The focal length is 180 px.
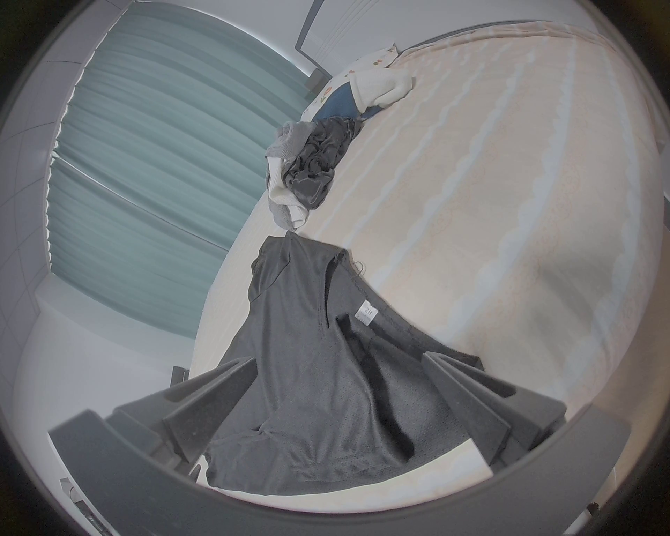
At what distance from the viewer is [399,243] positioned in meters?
0.167

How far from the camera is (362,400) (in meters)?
0.109

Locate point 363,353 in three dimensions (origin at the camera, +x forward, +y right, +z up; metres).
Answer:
(0.134, 0.022, -0.068)

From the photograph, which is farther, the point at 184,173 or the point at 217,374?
the point at 184,173

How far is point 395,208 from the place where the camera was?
0.188 meters

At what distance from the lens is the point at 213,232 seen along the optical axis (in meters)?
1.488

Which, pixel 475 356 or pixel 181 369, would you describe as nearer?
pixel 475 356

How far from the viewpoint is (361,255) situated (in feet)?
0.656

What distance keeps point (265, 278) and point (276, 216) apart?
139 millimetres

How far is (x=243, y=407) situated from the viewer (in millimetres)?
243

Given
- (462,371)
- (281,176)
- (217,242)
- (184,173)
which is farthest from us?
(217,242)

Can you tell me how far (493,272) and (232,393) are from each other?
0.164 metres

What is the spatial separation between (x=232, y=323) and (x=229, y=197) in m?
1.360

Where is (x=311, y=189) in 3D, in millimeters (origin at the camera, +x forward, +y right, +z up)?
(325, -44, 148)

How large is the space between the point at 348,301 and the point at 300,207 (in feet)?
0.818

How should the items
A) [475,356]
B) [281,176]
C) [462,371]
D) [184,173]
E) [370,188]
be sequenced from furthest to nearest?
[184,173], [281,176], [370,188], [475,356], [462,371]

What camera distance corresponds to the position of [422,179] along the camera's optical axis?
17.3 cm

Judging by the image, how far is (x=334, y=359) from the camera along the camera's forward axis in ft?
0.473

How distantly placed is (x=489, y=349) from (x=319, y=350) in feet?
0.450

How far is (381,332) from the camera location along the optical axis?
0.457ft

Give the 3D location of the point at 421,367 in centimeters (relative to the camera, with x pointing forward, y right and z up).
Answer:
(10.1, 5.6, -6.4)

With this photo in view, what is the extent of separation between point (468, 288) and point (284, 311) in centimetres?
24.0
